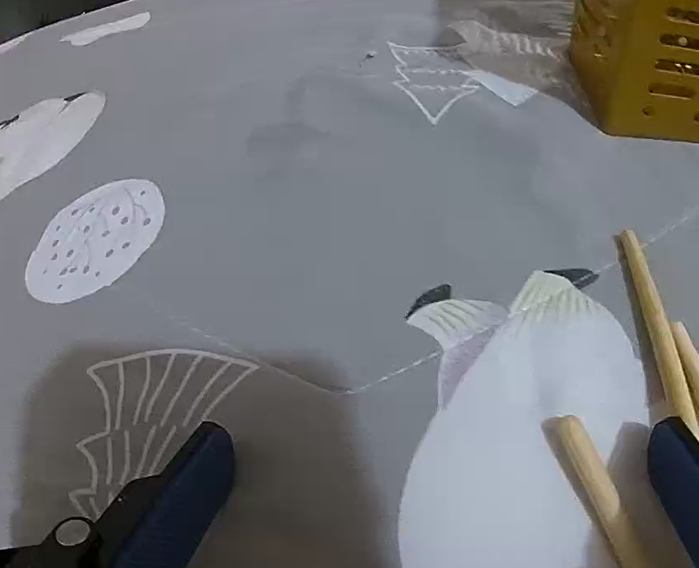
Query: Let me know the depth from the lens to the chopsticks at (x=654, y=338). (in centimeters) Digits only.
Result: 11.5
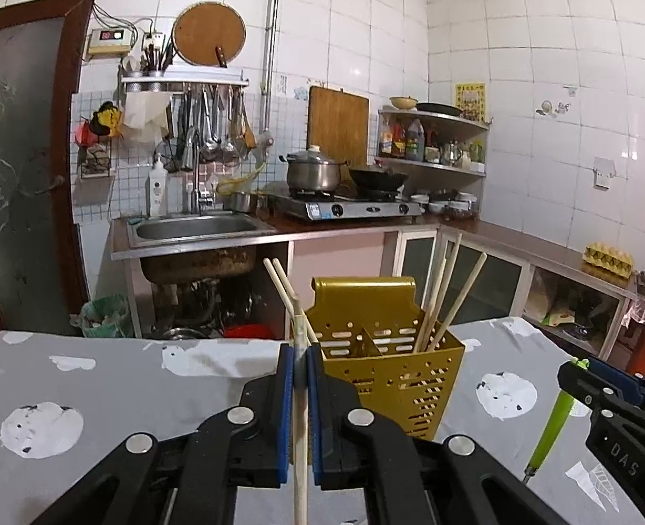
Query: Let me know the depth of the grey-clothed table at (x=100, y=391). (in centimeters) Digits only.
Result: 31.1
